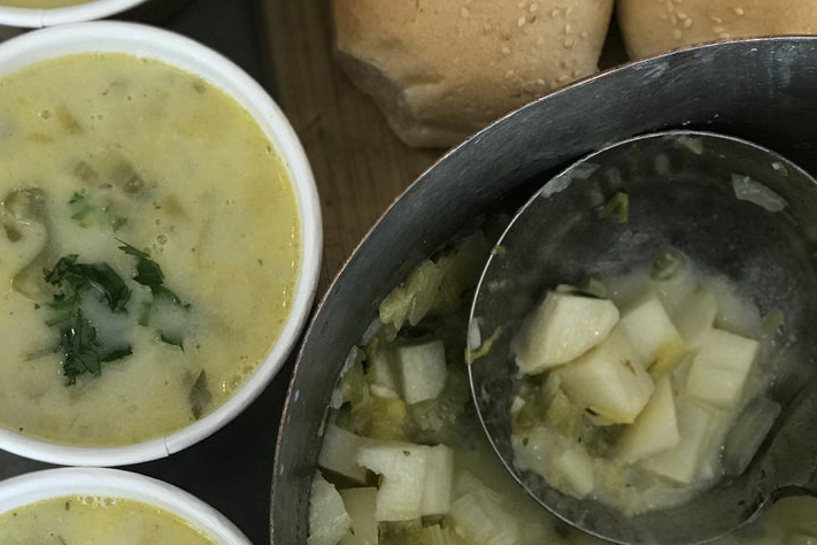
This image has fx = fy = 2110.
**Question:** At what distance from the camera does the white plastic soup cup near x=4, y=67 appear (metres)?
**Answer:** 0.537 metres

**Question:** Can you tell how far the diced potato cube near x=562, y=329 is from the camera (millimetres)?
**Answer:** 544 millimetres

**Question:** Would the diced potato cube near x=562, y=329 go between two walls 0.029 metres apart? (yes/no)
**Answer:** Yes

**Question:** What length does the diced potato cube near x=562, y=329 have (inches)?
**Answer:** 1.1 inches

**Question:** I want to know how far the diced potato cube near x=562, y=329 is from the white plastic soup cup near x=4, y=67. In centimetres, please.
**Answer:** 15.8 centimetres

